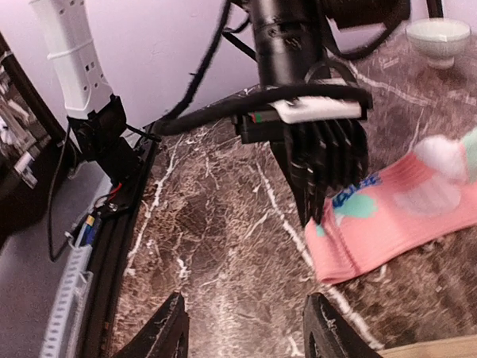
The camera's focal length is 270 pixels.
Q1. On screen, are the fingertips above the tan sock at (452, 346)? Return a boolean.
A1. true

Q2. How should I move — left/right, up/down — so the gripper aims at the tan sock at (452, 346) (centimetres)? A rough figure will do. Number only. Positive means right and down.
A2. +13, +6

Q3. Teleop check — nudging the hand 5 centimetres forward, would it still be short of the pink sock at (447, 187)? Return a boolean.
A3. true

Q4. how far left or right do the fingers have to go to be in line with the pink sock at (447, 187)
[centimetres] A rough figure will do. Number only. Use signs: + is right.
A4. +18

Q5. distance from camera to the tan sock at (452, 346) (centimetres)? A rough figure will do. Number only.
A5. 11

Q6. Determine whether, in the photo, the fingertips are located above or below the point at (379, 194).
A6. below

